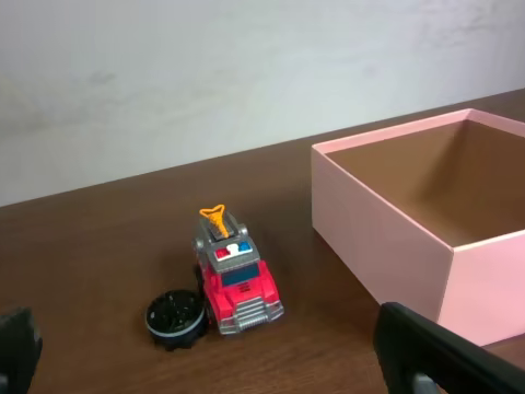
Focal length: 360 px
What's the distance between the gripper's fingertips and the black wheel at (176,313)? Answer in cm. Answer in a sentence.
Right now, the black wheel at (176,313) is 22.3 centimeters from the gripper tips.

Give the along-axis distance from the fingertip plane to the red toy truck. Answer in cm. Answer in a sentence.
Counting only the direction the gripper points, the red toy truck is ahead of the jaw tips by 15.8 centimeters.

I need to line up with the red toy truck. How far sideways? Answer in cm. Answer in a sentence.
Compared with the fingertips, the red toy truck sits off to the side by 2.0 centimeters to the right.

